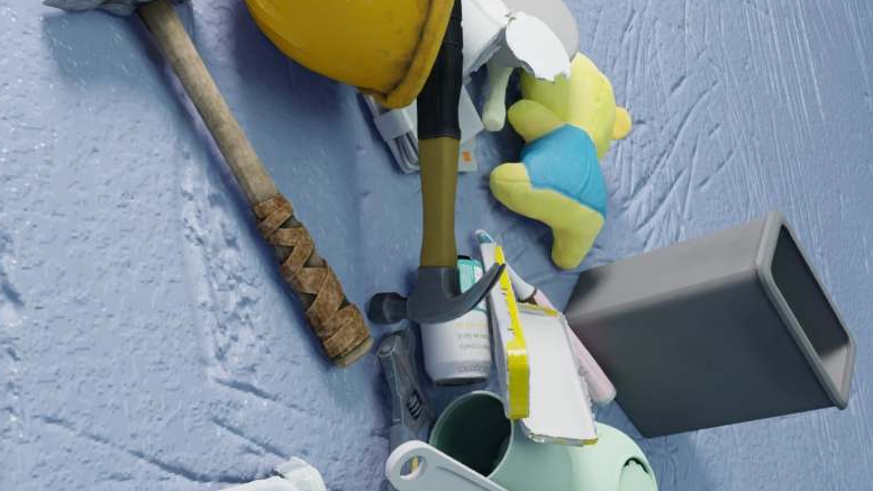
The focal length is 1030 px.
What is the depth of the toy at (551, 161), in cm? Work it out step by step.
Edges: (604, 74), (552, 261)
True size ≈ 19.0 cm
Size in pixels = √((604 - 552)² + (261 - 74)²) = 194 px
Distance = focal length · true size / size in pixels = 1030 · 19.0 / 194 = 100.9 cm
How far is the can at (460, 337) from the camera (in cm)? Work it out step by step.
Edges: (461, 257), (475, 384)
True size ≈ 10.4 cm
Size in pixels = √((475 - 461)² + (384 - 257)²) = 128 px
Distance = focal length · true size / size in pixels = 1030 · 10.4 / 128 = 83.7 cm
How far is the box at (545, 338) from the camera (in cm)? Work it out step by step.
Edges: (490, 237), (533, 440)
True size ≈ 16.9 cm
Size in pixels = √((533 - 490)² + (440 - 237)²) = 208 px
Distance = focal length · true size / size in pixels = 1030 · 16.9 / 208 = 83.7 cm
